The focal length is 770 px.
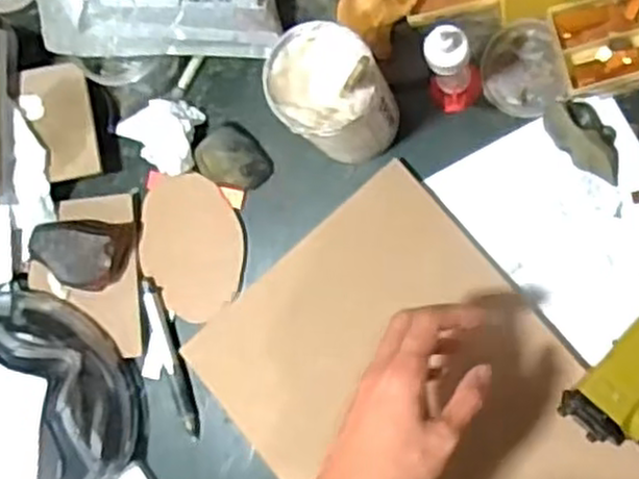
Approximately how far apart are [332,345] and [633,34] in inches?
13.27

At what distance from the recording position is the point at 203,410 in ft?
2.152

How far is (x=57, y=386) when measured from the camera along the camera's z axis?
0.613 meters

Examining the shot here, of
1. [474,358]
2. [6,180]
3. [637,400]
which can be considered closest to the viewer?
[637,400]

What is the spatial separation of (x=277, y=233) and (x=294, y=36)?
181 millimetres

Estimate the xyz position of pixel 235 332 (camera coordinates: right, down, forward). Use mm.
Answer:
(-69, 78, 655)

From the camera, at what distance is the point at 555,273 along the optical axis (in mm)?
597

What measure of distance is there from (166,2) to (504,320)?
348 millimetres

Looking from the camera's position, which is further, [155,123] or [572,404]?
[155,123]

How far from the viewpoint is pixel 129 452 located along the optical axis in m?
0.652

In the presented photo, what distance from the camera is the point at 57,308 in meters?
0.685

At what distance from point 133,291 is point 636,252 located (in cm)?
41.4

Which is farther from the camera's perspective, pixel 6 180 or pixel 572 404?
pixel 6 180

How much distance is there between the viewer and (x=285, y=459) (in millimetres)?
628

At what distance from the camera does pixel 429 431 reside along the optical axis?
44.1 cm

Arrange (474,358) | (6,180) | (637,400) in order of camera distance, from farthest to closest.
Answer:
(6,180)
(474,358)
(637,400)

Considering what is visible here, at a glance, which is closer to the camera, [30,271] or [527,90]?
[527,90]

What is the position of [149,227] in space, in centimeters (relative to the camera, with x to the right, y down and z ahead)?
(-14.3, -1.0, 67.7)

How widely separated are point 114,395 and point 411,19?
1.292ft

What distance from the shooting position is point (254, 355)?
0.650 meters

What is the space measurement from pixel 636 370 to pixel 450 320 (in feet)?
0.506

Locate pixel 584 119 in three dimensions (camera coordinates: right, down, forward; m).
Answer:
(0.204, -0.093, 0.580)

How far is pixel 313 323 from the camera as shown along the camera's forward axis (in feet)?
2.082
